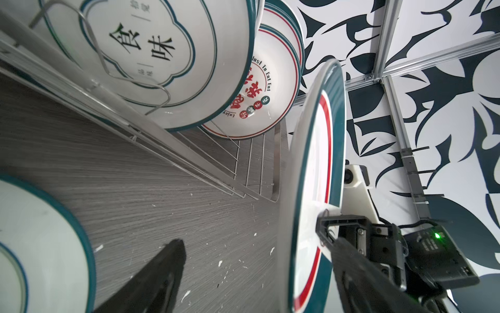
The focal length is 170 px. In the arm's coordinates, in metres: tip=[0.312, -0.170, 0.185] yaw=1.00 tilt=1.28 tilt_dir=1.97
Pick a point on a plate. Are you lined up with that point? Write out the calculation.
Plate: at (323, 198)
Going straight down, the gripper lands at: (95, 247)
Error right in the image ≈ 0.132 m
Error up in the image ≈ 0.046 m
Image right, in the arm's axes = (cos(yaw), sin(yaw)) = (cos(1.00), sin(1.00)) = (0.540, 0.841)
Image up, in the arm's axes = (-sin(yaw), cos(yaw)) = (-0.841, 0.540)
Move = error right × image right + error up × image up = 0.132 × (0.540, 0.841) + 0.046 × (-0.841, 0.540) = (0.033, 0.136) m
Target = tip + move = (0.312, -0.170) + (0.033, 0.136) = (0.345, -0.034) m
Distance to move = √(0.033² + 0.136²) = 0.140 m
Lined up (within 0.02 m)? 0.140 ≥ 0.02, so no
